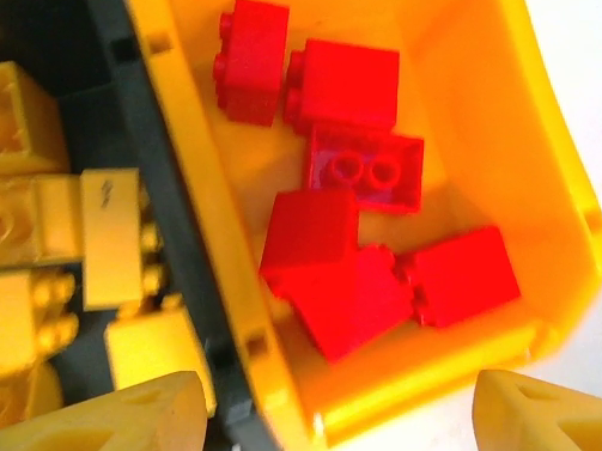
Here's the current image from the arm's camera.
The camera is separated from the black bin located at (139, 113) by 131 mm.
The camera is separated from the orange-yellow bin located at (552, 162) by 148 mm.
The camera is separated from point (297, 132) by 203 mm.
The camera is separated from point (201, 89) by 203 mm.
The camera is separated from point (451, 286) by 184 mm.
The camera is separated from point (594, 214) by 146 mm.
